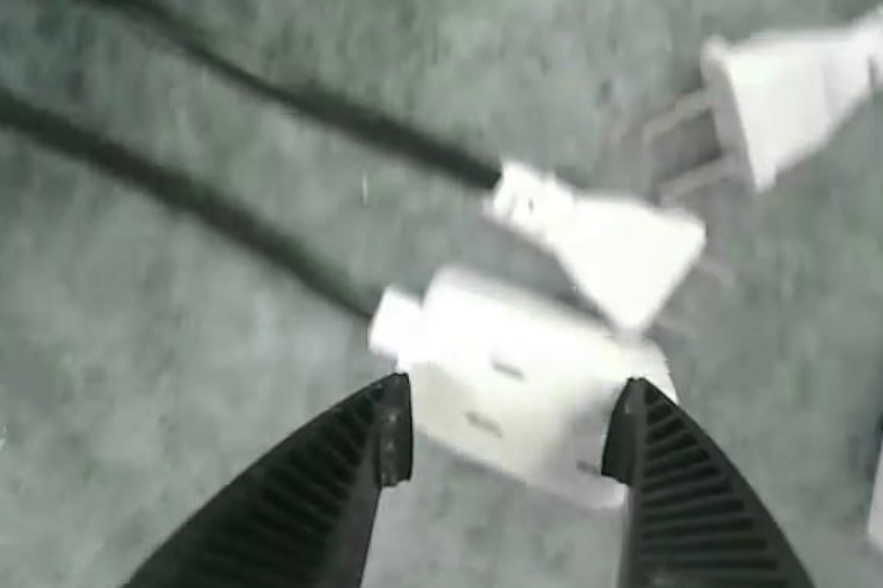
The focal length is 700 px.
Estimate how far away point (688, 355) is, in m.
0.15
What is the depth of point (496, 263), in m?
0.14
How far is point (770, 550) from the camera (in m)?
0.09
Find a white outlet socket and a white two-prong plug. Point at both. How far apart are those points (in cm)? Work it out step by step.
White outlet socket: pixel (522, 387), depth: about 12.6 cm
White two-prong plug: pixel (608, 240), depth: about 13.1 cm
Difference in the image plane: about 3.1 cm
Depth difference = 13.1 - 12.6 = 0.5 cm
Total distance = sqrt(difference in the image plane^2 + depth difference^2) = sqrt(3.1^2 + 0.5^2) = 3.1 cm
